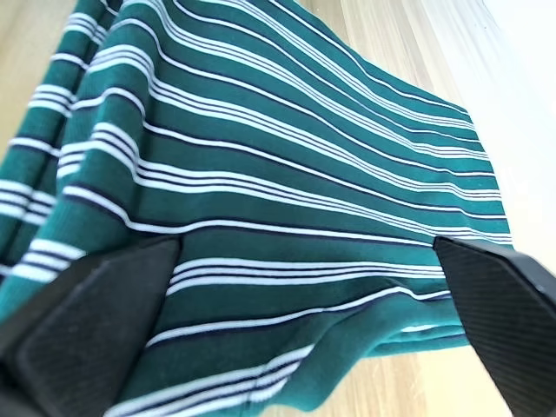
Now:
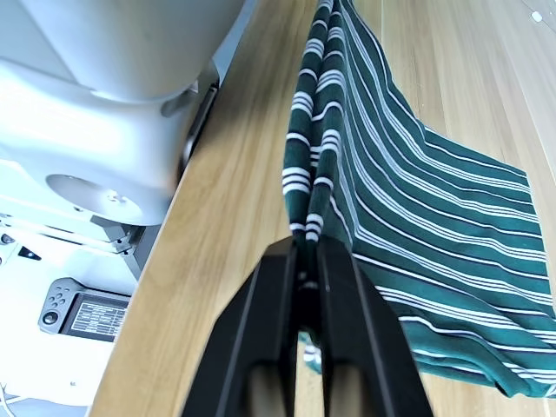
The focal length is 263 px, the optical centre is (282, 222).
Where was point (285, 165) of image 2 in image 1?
moved
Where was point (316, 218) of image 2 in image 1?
moved
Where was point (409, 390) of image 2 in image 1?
on the gripper
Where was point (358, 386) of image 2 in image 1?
on the gripper
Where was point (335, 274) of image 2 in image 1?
on the gripper
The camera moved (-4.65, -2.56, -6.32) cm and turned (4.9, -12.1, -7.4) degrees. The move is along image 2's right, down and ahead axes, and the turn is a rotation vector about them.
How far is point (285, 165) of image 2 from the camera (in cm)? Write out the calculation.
Same point in image 1: it moved, so can't triangulate
Depth: about 10.8 cm
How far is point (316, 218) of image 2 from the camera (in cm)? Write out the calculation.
Same point in image 1: it moved, so can't triangulate
Depth: about 8.7 cm
